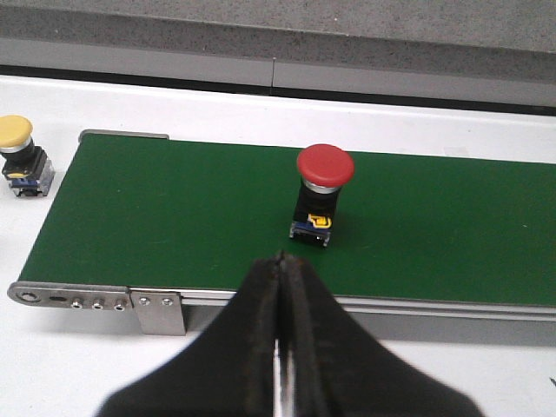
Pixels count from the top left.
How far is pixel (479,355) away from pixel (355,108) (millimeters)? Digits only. 320
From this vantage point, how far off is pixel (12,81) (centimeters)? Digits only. 52.8
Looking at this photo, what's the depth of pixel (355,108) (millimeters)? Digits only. 552
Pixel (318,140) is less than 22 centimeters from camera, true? No
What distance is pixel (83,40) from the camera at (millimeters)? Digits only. 499
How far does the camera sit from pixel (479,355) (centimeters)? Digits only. 35.1
